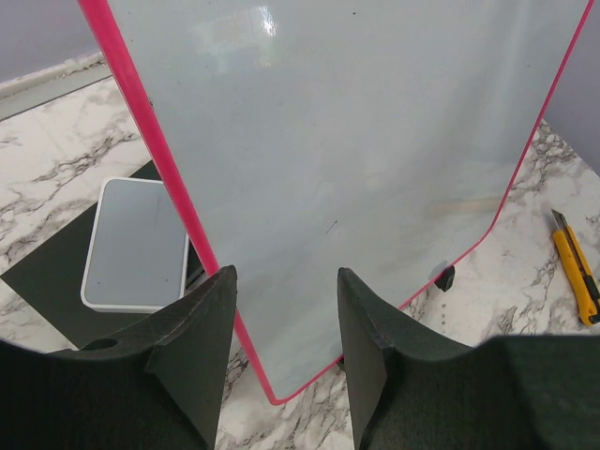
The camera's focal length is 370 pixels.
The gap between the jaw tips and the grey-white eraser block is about 17.4 centimetres.
